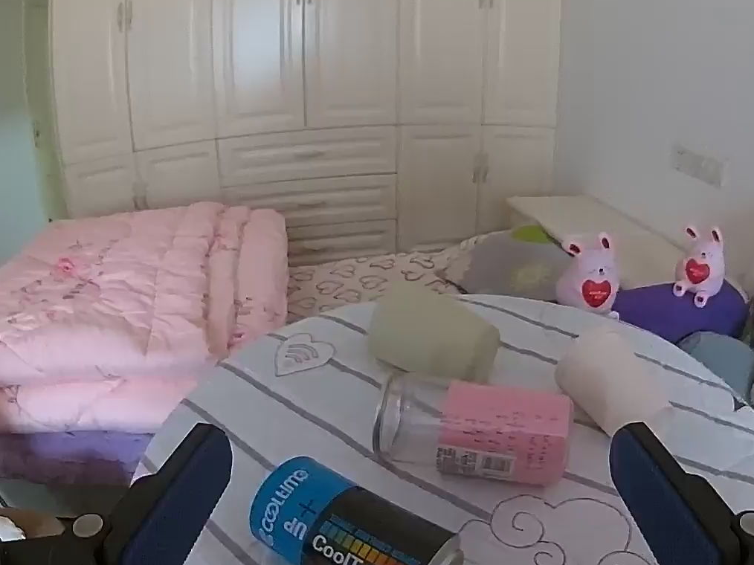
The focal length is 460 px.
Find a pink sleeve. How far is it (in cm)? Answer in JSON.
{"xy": [477, 430], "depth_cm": 28.9}
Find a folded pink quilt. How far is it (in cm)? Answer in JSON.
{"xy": [108, 326], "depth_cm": 75.5}
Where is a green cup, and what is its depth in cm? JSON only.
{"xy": [433, 339], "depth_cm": 39.1}
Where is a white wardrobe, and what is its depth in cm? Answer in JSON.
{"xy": [309, 29], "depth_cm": 166.5}
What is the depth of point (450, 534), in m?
0.216
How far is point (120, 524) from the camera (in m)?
0.063
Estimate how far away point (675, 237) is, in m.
1.407
